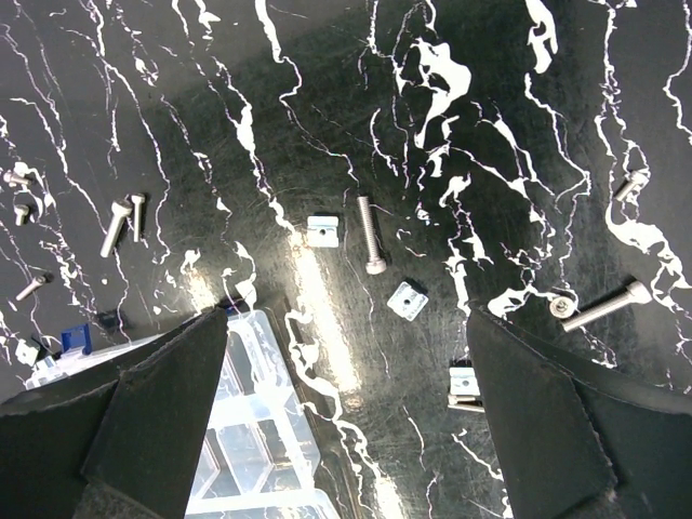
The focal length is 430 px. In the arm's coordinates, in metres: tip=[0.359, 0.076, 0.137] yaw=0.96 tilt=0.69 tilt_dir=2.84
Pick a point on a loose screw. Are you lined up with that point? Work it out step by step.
Loose screw: pixel (371, 234)
Where the gripper would land, going straight down: (395, 252)
Gap right in the image ~ -0.014 m
Gap up in the image ~ 0.012 m
Image right, in the arm's axes = (cos(yaw), sin(yaw)) = (cos(0.96), sin(0.96)) = (0.574, 0.819)
Image up, in the arm's axes = (-sin(yaw), cos(yaw)) = (-0.819, 0.574)
Move = gap right * image right + gap up * image up = -0.014 * (0.574, 0.819) + 0.012 * (-0.819, 0.574) = (-0.018, -0.005) m
Target = tip + move = (0.359, 0.076) + (-0.018, -0.005) = (0.341, 0.071) m
Distance to move = sqrt((-0.018)**2 + (-0.005)**2) = 0.019 m
Lined up (within 0.02 m)? 0.019 < 0.02, so yes
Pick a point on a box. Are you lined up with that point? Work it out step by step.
Box: pixel (251, 430)
Where the gripper would land, going straight down: (395, 252)
Gap right in the image ~ -0.107 m
Gap up in the image ~ -0.141 m
Image right, in the arm's axes = (cos(yaw), sin(yaw)) = (cos(0.96), sin(0.96)) = (0.574, 0.819)
Image up, in the arm's axes = (-sin(yaw), cos(yaw)) = (-0.819, 0.574)
Move = gap right * image right + gap up * image up = -0.107 * (0.574, 0.819) + (-0.141) * (-0.819, 0.574) = (0.054, -0.169) m
Target = tip + move = (0.359, 0.076) + (0.054, -0.169) = (0.413, -0.093) m
Distance to move = sqrt(0.054**2 + (-0.169)**2) = 0.177 m
Lined up (within 0.02 m)? 0.177 >= 0.02, so no
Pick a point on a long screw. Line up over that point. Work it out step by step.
Long screw: pixel (606, 306)
Where the gripper would land, going straight down: (395, 252)
Gap right in the image ~ 0.123 m
Gap up in the image ~ -0.026 m
Image right, in the arm's axes = (cos(yaw), sin(yaw)) = (cos(0.96), sin(0.96)) = (0.574, 0.819)
Image up, in the arm's axes = (-sin(yaw), cos(yaw)) = (-0.819, 0.574)
Move = gap right * image right + gap up * image up = 0.123 * (0.574, 0.819) + (-0.026) * (-0.819, 0.574) = (0.092, 0.086) m
Target = tip + move = (0.359, 0.076) + (0.092, 0.086) = (0.451, 0.162) m
Distance to move = sqrt(0.092**2 + 0.086**2) = 0.126 m
Already lined up (within 0.02 m)? 0.126 >= 0.02, so no
